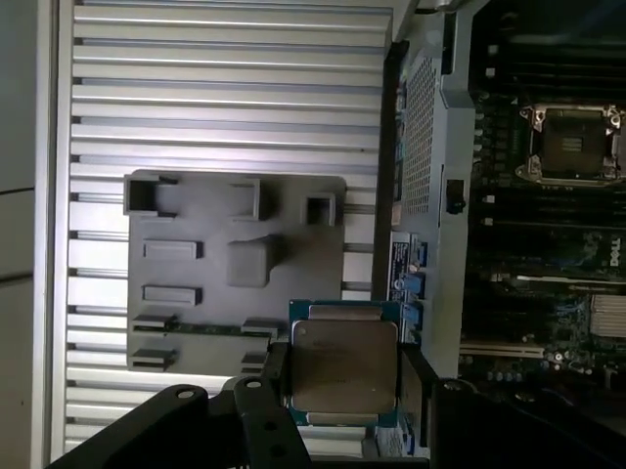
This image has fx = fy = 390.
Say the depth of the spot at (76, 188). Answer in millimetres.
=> The spot at (76, 188) sits 399 mm from the camera.
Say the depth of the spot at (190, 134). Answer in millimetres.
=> The spot at (190, 134) sits 393 mm from the camera.
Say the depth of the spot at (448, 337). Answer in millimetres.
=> The spot at (448, 337) sits 222 mm from the camera.
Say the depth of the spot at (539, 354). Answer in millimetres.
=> The spot at (539, 354) sits 359 mm from the camera.
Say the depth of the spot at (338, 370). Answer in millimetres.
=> The spot at (338, 370) sits 156 mm from the camera.
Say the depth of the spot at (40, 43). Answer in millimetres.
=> The spot at (40, 43) sits 393 mm from the camera.
